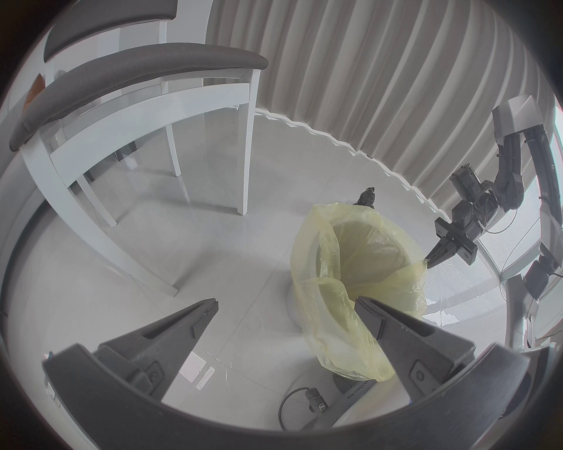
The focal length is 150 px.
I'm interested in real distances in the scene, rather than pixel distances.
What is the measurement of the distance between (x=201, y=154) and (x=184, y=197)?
0.337 metres

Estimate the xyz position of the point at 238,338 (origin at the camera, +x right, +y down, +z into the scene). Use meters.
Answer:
(-0.105, 0.276, 0.312)

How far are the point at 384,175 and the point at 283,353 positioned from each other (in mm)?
1330

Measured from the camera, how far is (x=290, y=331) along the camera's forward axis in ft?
1.135

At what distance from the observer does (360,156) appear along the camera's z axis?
1156 mm

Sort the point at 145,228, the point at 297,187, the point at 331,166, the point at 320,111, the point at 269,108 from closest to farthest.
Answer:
the point at 145,228 < the point at 297,187 < the point at 331,166 < the point at 320,111 < the point at 269,108

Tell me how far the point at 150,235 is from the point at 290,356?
554 millimetres

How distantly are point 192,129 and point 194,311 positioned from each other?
1251 mm

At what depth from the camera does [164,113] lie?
127mm

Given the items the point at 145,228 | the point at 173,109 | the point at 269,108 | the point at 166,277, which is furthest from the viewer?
the point at 269,108

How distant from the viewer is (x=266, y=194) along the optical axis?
0.624 meters

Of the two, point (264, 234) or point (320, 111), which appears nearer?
point (264, 234)

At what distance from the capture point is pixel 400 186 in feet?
3.384

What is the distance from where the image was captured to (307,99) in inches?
42.09

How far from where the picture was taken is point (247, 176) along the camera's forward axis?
416 mm

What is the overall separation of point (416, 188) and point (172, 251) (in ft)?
5.659

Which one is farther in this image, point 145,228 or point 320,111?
point 320,111

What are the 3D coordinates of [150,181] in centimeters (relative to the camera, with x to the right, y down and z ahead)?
(-58.8, -19.7, 53.3)

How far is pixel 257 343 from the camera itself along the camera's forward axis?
0.313 metres

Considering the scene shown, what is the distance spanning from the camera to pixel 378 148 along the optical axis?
1.085 meters

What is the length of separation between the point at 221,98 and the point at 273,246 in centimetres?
40.9

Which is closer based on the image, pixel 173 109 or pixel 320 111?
pixel 173 109

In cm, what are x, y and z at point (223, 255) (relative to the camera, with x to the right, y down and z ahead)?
(-17.4, 9.0, 43.2)
